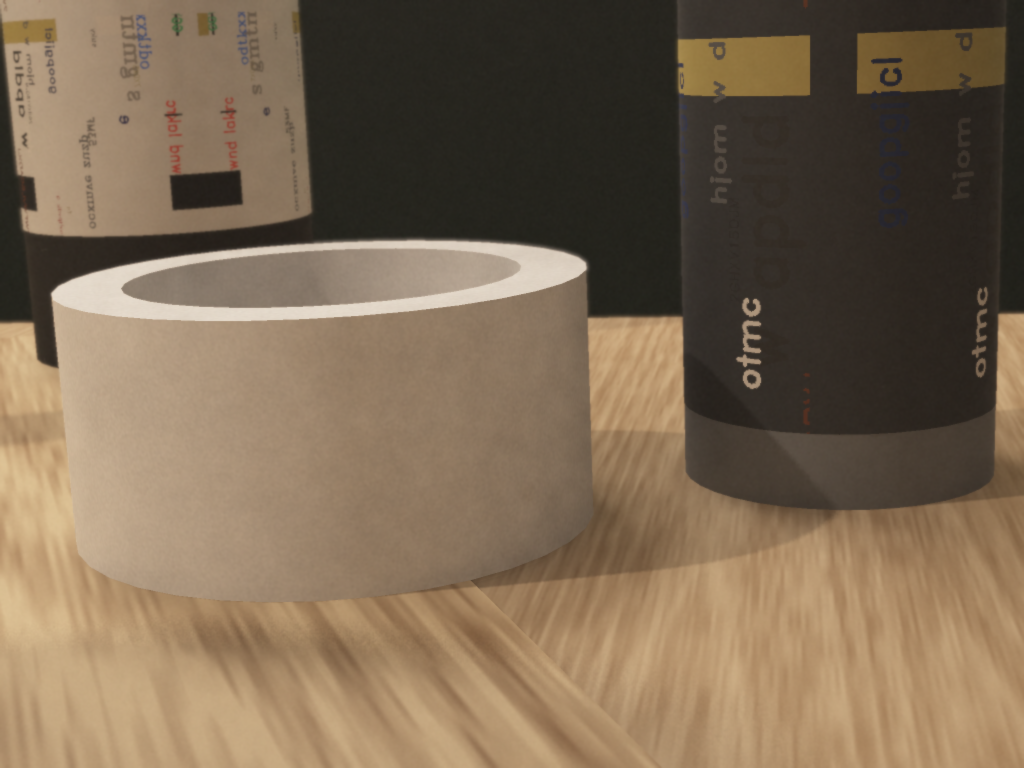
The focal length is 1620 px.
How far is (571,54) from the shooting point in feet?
2.588

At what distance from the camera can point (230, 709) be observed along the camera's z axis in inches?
8.99

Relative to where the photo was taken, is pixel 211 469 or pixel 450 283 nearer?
pixel 211 469

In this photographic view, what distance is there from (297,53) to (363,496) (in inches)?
9.98

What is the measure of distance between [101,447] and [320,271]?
0.081 m

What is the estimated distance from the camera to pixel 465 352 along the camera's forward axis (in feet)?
0.889

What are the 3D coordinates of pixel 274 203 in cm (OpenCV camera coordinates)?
(-7.0, -5.3, 47.9)

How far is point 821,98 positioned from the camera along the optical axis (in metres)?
0.296

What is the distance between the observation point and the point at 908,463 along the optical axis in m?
0.310

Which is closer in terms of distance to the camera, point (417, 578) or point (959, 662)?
point (959, 662)

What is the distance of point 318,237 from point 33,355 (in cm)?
33.7

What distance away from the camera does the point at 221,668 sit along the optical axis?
24.4 centimetres

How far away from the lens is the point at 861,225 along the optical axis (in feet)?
0.983

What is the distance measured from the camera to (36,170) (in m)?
0.470

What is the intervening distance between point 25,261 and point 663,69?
352 mm

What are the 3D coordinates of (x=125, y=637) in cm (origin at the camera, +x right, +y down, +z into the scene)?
(-6.2, 4.0, 25.8)

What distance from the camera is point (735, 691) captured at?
0.229 m

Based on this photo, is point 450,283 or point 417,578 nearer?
point 417,578

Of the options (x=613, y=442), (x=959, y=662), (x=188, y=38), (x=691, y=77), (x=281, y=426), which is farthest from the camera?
(x=188, y=38)

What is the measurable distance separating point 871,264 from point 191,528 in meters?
0.133

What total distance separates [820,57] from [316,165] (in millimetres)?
552

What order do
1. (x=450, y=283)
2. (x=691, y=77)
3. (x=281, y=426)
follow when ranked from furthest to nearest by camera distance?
1. (x=450, y=283)
2. (x=691, y=77)
3. (x=281, y=426)

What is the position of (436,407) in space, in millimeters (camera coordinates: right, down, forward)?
(-13, 4, 270)
